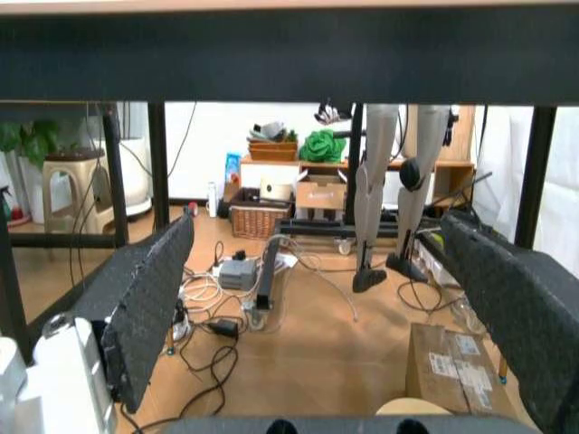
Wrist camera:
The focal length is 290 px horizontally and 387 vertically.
**Question:** What's the depth of the surface at column 310, row 365 in this frame?
**Answer:** 1.10 meters.

**Question:** What's the depth of the surface at column 162, row 375 in this frame?
**Answer:** 1.05 meters.

**Question:** What's the depth of the surface at column 283, row 163 in this frame?
**Answer:** 2.26 meters.

**Question:** What's the depth of the surface at column 232, row 129 in this frame?
**Answer:** 2.54 meters.

**Question:** What's the depth of the surface at column 74, row 183 in this frame?
**Answer:** 1.82 meters.

**Question:** What's the depth of the surface at column 204, row 400 in this frame?
**Answer:** 0.96 meters.

